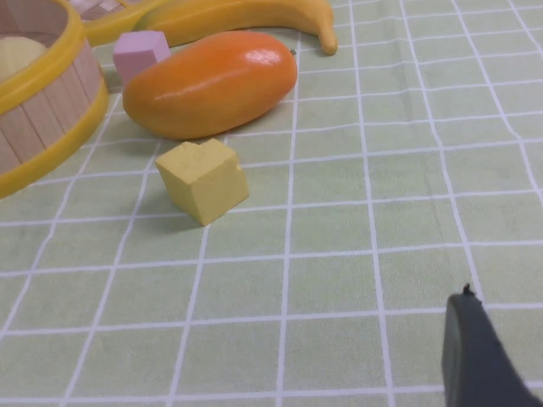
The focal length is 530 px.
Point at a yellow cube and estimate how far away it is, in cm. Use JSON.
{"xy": [203, 178], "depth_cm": 30.5}
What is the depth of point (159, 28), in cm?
48.2
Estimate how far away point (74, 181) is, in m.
0.364
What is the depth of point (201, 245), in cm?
31.0
